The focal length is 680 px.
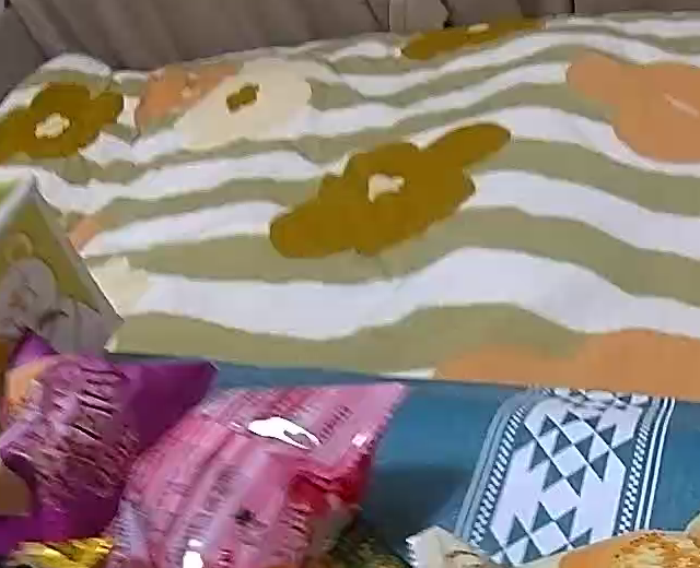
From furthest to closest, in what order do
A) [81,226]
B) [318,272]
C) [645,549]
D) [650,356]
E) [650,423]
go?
[81,226] > [318,272] > [650,356] > [650,423] > [645,549]

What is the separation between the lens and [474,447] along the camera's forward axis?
0.266 m

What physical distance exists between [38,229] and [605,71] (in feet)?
2.398

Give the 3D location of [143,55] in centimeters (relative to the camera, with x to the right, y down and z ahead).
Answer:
(-55.9, -61.2, 162.9)

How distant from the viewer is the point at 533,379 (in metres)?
0.465

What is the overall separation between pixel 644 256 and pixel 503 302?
15.6 centimetres

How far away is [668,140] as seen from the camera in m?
0.710

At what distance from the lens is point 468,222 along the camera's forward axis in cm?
62.8

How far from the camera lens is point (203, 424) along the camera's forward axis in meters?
0.231

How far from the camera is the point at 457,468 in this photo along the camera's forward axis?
0.855ft

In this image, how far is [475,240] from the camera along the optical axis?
23.65 inches

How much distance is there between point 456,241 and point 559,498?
0.397 metres

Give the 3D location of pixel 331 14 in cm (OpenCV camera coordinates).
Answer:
(-7.8, -61.7, 145.7)

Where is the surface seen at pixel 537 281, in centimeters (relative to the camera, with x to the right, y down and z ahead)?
(15.2, -0.4, 54.0)

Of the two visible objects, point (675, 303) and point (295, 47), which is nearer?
point (675, 303)

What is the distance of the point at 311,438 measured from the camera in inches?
8.81

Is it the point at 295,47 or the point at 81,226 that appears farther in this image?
the point at 295,47

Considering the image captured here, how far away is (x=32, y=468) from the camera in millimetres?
251

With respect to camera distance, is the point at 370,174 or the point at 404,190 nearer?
the point at 404,190

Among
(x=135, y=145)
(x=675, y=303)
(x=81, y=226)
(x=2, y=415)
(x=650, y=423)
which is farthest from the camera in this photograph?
(x=135, y=145)

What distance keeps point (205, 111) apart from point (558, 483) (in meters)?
1.093

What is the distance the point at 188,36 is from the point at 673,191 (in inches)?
52.17

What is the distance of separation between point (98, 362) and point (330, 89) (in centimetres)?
88.6
